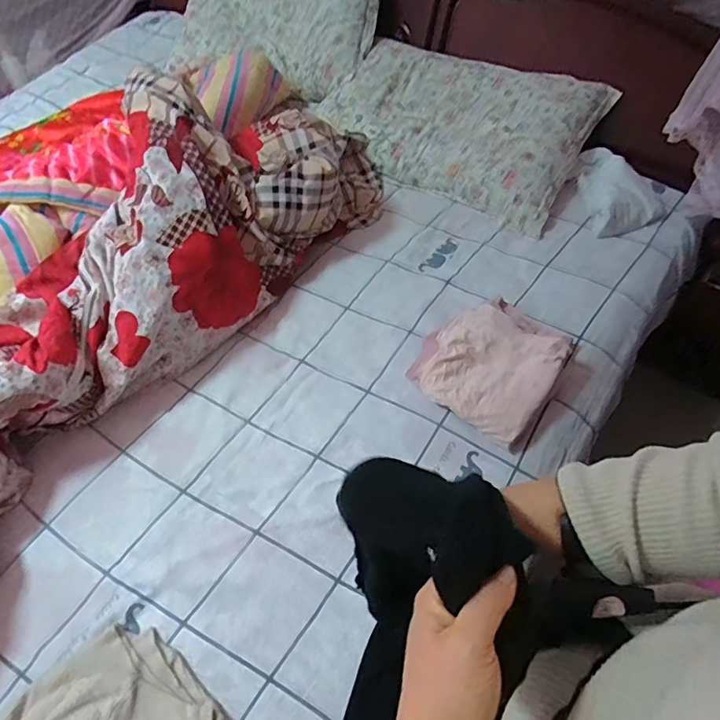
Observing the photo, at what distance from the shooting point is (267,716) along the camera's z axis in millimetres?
649

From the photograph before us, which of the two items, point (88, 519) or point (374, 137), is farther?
point (374, 137)

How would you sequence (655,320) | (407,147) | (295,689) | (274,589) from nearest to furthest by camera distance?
(295,689) → (274,589) → (655,320) → (407,147)

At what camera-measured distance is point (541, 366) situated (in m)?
0.873

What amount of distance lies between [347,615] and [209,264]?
63.3 centimetres

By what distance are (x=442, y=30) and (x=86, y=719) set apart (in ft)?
5.405

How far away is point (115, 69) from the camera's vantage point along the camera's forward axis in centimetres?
158.7

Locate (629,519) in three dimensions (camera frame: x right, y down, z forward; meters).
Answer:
(0.187, 0.110, 0.339)

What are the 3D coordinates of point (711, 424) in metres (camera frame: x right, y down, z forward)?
(1.063, 0.194, 1.478)

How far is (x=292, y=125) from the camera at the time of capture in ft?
3.448

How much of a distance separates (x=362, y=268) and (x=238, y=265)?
287 millimetres

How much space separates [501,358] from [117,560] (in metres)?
0.722

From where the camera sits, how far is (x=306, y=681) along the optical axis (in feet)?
2.202

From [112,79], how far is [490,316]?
1.442m

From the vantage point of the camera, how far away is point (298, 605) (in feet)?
2.377

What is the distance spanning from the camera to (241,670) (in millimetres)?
678

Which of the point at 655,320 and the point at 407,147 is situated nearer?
the point at 655,320

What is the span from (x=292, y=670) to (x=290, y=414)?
15.76 inches

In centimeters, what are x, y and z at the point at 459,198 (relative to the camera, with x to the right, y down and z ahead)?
(24.6, -40.0, 121.2)

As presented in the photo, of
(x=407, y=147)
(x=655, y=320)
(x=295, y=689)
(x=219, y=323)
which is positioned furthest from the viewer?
(x=407, y=147)

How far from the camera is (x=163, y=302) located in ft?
2.782

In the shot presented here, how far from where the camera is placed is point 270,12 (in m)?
1.475

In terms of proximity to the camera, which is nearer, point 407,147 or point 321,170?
point 321,170
